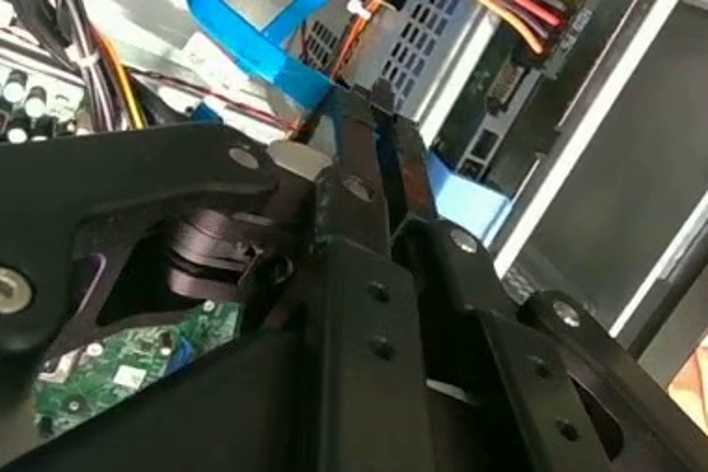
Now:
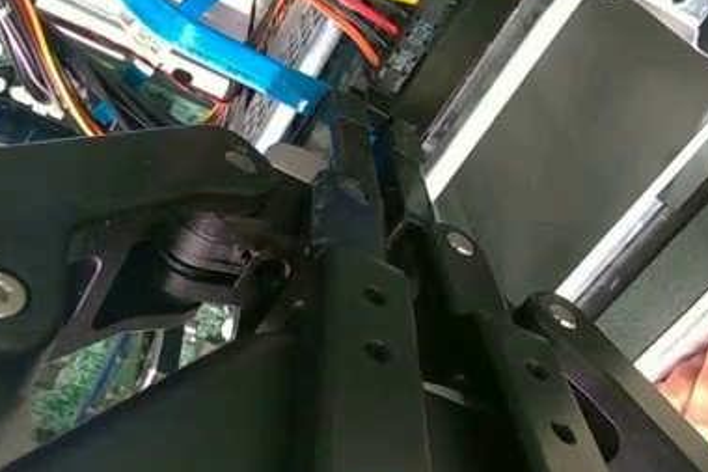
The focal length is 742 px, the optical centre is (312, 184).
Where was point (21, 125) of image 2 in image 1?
hidden
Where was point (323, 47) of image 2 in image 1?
[478, 45]
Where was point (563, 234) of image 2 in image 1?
[631, 203]
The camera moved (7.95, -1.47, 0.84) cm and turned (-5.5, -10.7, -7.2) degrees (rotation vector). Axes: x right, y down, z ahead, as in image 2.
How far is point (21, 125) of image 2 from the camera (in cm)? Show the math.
Match in image 1: hidden, so can't triangulate
Depth by eye ≈ 30.3 cm
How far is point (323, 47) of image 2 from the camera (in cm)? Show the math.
Match in image 1: (478, 45)
Lens distortion: small
Corrected for the turn = (478, 45) rotated by (5.5, 10.7, 7.2) degrees = (660, -9)
Shift in x = 660 - 323 = 337 px
Pixels from centre = 660 - 312 = 348 px
Depth = (focal length × move right - pixels from centre × move ahead) / shift = (742 × 7.95 - 348 × 0.84) / 337 = (5898.9 - 292.32) / 337 = 5606.58 / 337 = 16.6 cm
